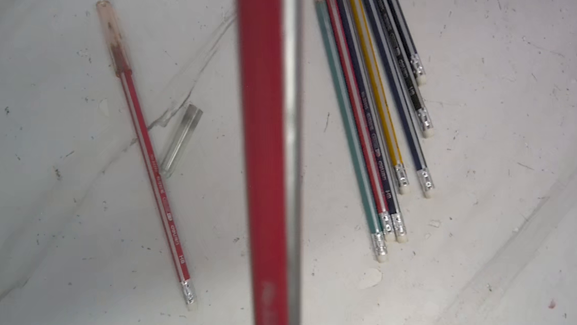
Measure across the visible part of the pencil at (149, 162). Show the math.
Actual size: about 20.4 cm
Edge pixels: (103, 0), (191, 308)
Apparent size = sqrt((191 - 103)^2 + (308 - 0)^2) = 320 px
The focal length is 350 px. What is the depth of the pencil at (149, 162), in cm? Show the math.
Depth = focal length * actual size / apparent size = 350 * 20.4 / 320 = 22.3 cm
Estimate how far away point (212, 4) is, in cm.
24.1
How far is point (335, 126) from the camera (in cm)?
24.1
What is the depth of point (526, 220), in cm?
24.4
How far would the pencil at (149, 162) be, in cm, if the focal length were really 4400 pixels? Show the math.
Depth = focal length * actual size / apparent size = 4400 * 20.4 / 320 = 280.5 cm
